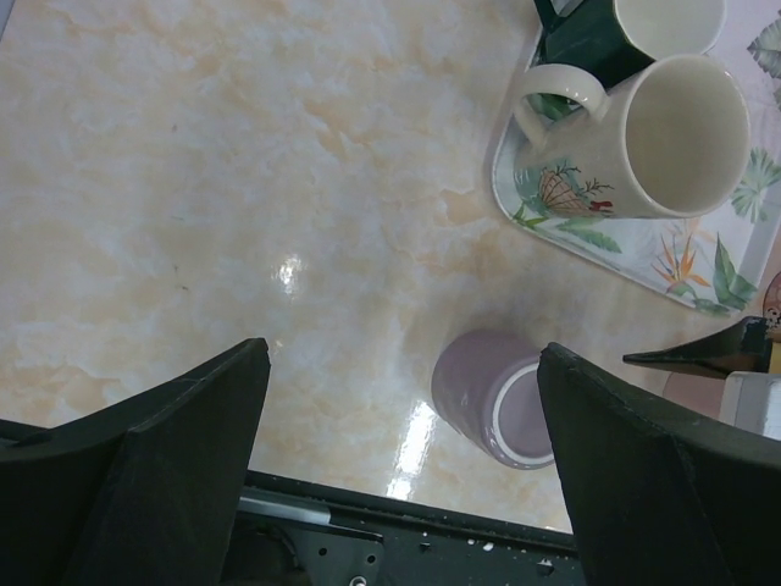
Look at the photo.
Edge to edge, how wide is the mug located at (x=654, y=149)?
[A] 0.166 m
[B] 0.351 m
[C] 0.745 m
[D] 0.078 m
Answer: D
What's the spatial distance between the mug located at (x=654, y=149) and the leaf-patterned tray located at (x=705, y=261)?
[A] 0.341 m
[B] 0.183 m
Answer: B
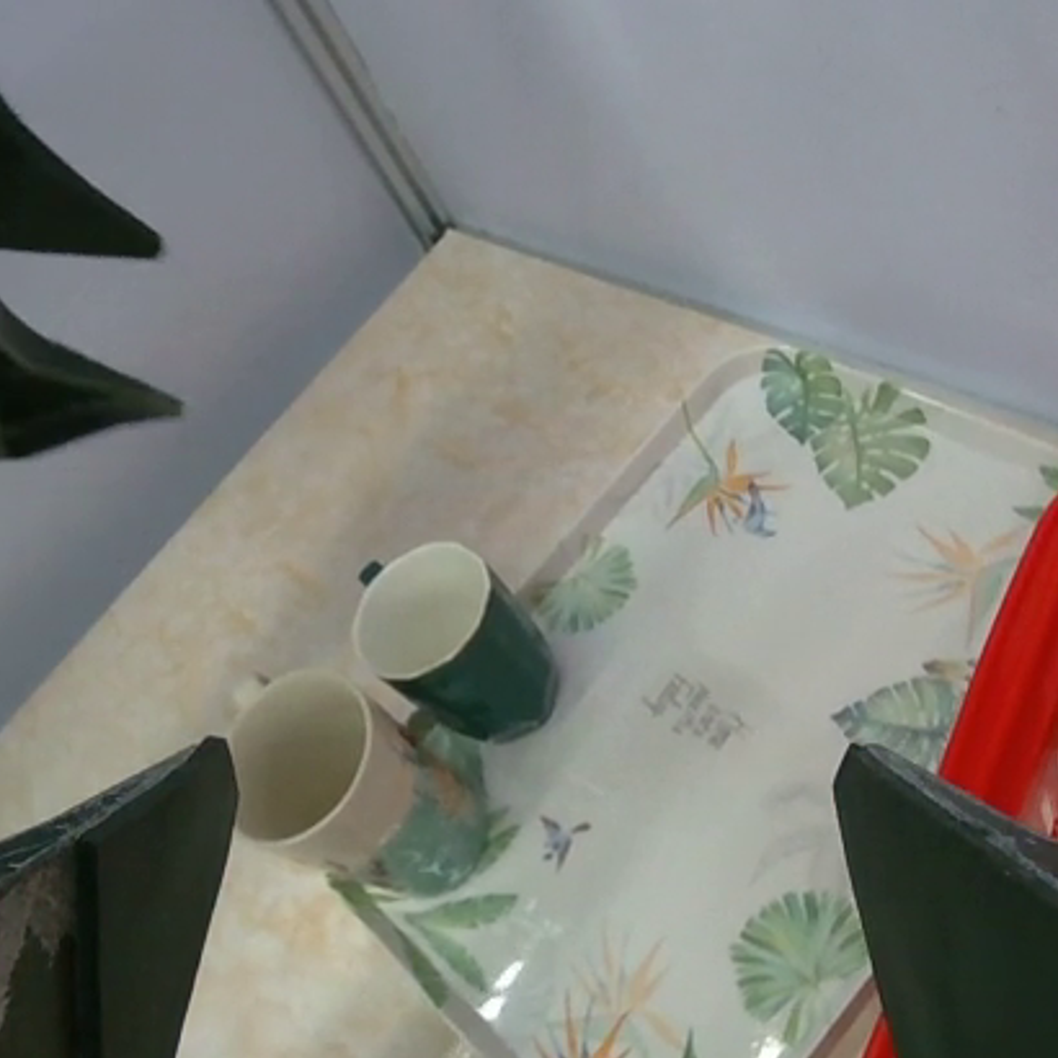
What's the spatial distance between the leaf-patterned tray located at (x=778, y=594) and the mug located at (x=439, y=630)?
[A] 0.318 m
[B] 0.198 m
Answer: B
